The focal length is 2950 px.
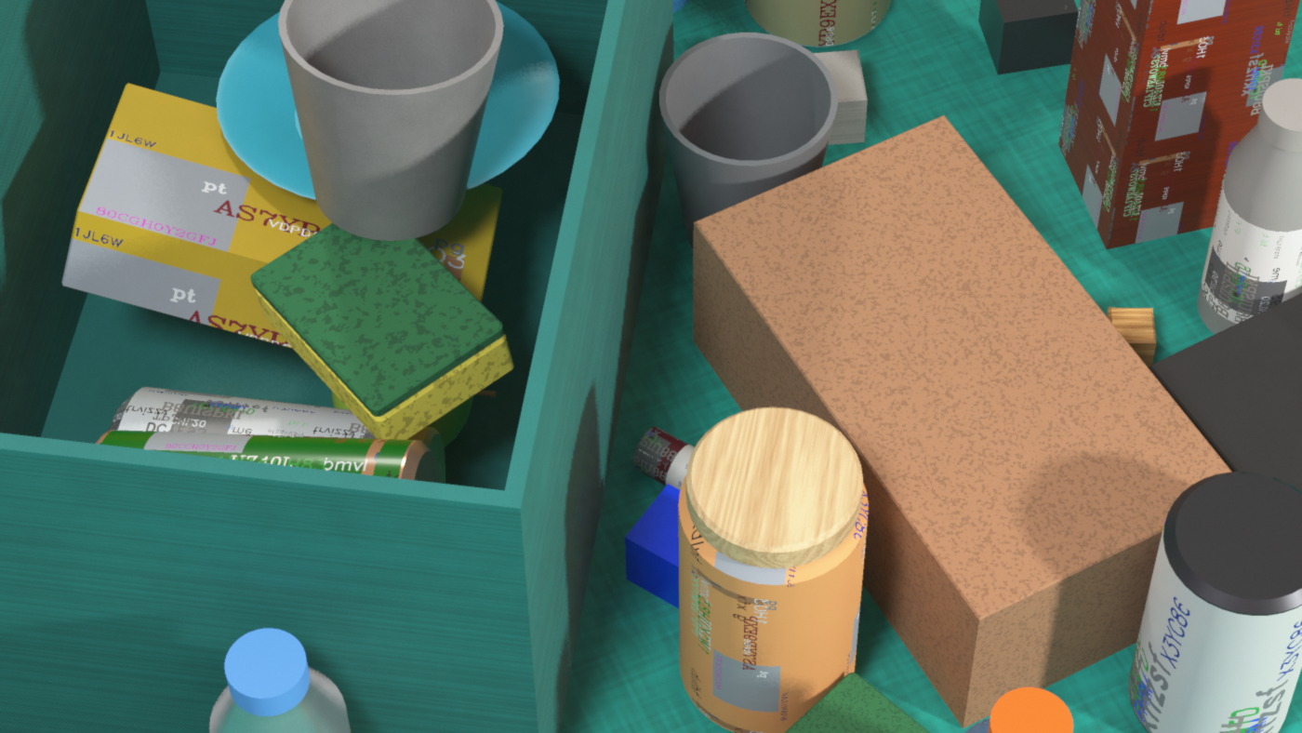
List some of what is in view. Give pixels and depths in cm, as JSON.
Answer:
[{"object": "can", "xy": [1223, 610], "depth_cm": 112.4}, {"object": "sponge", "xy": [383, 327], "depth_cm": 117.5}]

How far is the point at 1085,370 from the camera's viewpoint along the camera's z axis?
1230 mm

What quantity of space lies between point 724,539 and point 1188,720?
21.8 cm

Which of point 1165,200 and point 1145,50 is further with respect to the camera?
point 1165,200

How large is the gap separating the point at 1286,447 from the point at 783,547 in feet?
0.879

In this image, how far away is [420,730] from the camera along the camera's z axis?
116.9cm

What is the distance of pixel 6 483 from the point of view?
1066 millimetres

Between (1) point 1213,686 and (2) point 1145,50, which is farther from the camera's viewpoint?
(2) point 1145,50

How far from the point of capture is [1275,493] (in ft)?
3.771

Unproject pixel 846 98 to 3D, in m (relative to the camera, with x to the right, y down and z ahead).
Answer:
(0.092, -0.127, 1.395)

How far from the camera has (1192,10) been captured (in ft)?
4.125

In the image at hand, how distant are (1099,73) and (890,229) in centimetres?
13.5

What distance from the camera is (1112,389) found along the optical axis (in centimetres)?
122.4

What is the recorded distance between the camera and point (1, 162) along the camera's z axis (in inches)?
48.11

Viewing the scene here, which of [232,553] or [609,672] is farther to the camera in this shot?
[609,672]

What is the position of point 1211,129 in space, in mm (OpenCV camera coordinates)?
(252, -106, 1327)

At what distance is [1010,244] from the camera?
127.1 centimetres

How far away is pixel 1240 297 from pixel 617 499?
29.3 centimetres
